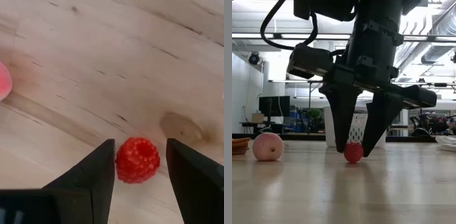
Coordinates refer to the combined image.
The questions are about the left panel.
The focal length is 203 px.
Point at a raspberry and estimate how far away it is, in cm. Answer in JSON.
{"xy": [137, 160], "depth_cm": 10.3}
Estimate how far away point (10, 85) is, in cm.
11.5
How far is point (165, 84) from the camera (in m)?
0.104
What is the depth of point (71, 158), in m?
0.129
